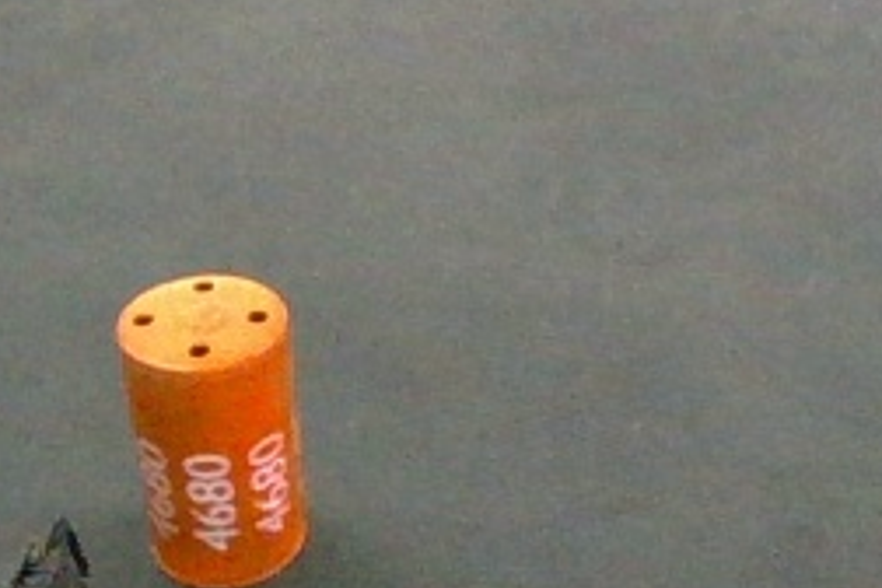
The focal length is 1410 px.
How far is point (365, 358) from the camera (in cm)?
50.7
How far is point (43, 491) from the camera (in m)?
0.438
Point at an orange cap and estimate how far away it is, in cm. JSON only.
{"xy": [215, 439], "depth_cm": 37.3}
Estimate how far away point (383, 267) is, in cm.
56.3
